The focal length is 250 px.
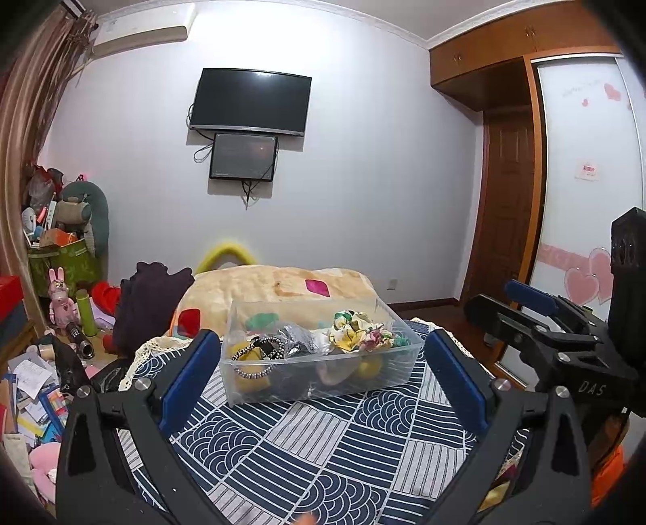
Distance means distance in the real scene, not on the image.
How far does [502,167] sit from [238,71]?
225.5 cm

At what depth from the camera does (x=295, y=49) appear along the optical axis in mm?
1257

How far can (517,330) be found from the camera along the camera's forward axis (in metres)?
0.092

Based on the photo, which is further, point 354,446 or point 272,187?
point 272,187

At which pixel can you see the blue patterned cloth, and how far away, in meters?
[307, 452], 0.204 meters

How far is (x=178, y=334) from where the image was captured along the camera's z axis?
0.582 m

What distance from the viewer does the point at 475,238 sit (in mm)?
2090

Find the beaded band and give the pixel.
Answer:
(259, 355)

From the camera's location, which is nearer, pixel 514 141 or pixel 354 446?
pixel 354 446

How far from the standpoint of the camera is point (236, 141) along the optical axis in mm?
1289

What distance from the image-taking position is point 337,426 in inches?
9.48

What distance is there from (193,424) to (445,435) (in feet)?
0.967

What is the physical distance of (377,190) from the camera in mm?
1739

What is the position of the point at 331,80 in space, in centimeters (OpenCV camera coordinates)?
(5.3, -126.5, 140.3)

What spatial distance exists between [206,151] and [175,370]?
157.8cm

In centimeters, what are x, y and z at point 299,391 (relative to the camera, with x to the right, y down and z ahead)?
(-3.0, 15.9, 27.2)

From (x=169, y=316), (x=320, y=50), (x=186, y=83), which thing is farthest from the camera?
(x=320, y=50)

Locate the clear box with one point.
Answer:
(323,384)

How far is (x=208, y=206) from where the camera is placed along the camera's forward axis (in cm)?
141.2

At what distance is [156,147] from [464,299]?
2.902m
